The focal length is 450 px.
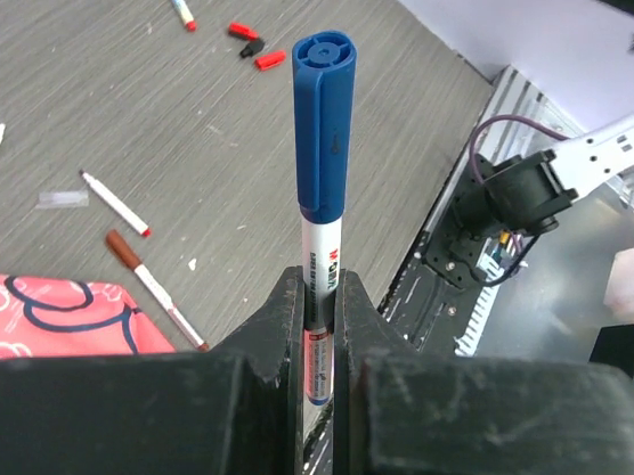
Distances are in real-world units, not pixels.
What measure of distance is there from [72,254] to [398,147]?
40.0 cm

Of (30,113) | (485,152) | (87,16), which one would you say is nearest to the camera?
(30,113)

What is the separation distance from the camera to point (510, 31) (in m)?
0.686

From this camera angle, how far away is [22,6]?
0.446 meters

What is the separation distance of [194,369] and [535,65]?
82.0 centimetres

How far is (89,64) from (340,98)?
46.9 cm

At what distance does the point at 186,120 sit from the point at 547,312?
1.733ft

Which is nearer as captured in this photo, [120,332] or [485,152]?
[120,332]

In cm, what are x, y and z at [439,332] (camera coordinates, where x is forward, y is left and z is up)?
(53.0, -14.5, -11.2)

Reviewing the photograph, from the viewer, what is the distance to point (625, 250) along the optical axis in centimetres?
71.3

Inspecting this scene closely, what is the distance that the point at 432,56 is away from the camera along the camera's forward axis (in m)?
0.666

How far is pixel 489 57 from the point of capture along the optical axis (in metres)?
0.736

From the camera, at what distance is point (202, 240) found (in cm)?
45.4

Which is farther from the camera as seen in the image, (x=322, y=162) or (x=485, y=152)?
(x=485, y=152)

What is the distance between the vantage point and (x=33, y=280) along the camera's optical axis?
0.375 metres

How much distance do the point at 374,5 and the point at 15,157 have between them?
51.1cm

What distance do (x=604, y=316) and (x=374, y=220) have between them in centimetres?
39.4

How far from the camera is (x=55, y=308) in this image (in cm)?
36.1

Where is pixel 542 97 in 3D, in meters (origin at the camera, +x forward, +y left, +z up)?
(0.741, -0.381, 0.238)

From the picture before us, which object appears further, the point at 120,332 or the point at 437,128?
the point at 437,128

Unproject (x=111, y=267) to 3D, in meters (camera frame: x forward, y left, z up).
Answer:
(0.413, 0.190, -0.027)

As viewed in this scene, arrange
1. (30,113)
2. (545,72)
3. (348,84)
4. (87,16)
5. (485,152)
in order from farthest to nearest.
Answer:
(545,72) → (485,152) → (87,16) → (30,113) → (348,84)

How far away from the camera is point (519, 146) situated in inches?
26.94
